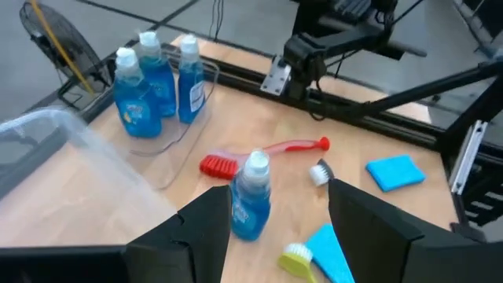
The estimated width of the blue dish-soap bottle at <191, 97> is 0.046 m.
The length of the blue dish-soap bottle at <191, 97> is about 0.170 m.
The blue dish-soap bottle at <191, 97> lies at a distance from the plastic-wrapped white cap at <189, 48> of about 0.092 m.
